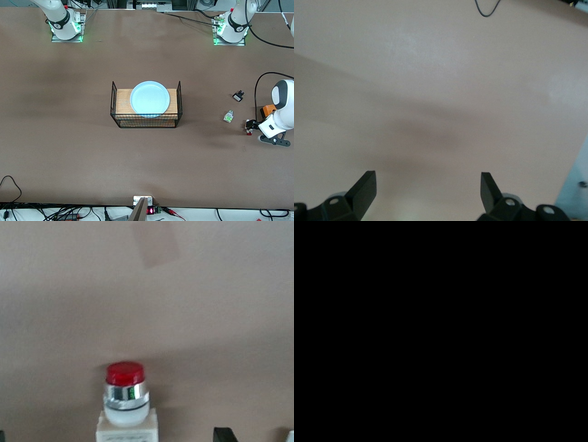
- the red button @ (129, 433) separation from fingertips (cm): 5
